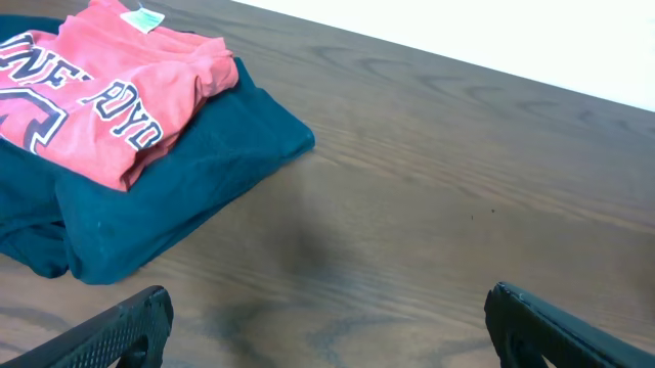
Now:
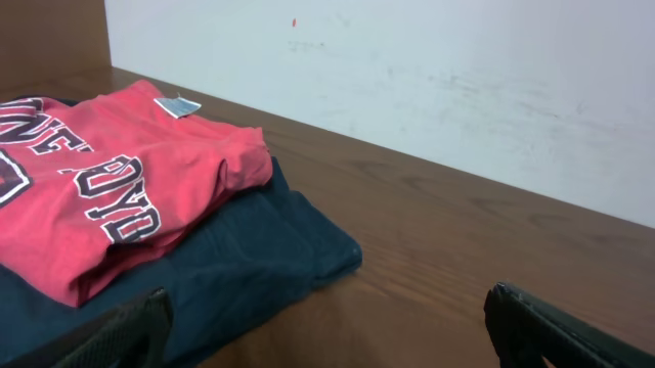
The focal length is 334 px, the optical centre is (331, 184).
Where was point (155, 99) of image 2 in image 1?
[121, 15]
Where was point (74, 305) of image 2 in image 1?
[124, 190]
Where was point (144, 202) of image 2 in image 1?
[146, 117]
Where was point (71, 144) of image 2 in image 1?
[72, 74]
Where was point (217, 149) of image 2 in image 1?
[190, 66]
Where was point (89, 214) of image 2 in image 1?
[113, 131]
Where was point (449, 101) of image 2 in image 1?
out of view
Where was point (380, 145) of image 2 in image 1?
[339, 27]
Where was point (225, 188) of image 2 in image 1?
[202, 96]
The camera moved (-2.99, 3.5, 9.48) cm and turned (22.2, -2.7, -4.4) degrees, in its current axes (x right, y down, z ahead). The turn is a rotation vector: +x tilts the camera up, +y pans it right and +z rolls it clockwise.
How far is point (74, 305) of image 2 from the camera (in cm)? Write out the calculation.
Match in image 1: (124, 190)
Lens distortion: small
Without the rotation = (124, 190) rotated by (-22.2, 2.7, 4.4) degrees = (126, 308)
Shift in x = 126 - 74 = 52 px
Pixels from centre = 126 - 331 = -205 px
Depth = (focal length × move right - pixels from centre × move ahead) / shift = (334 × (-2.99) - (-205) × 9.48) / 52 = (-998.66 - (-1943.4)) / 52 = 944.74 / 52 = 18.2 cm
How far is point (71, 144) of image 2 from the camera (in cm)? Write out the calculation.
Match in image 1: (72, 74)
Lens distortion: small
Without the rotation = (72, 74) rotated by (-22.2, 2.7, 4.4) degrees = (113, 191)
Shift in y = 191 - 144 = 47 px
Pixels from centre = 191 - 184 = 7 px
Depth = (focal length × move down - pixels from centre × move ahead) / shift = (334 × 3.5 - 7 × 9.48) / 47 = (1169 - 66.36) / 47 = 1102.64 / 47 = 23.5 cm
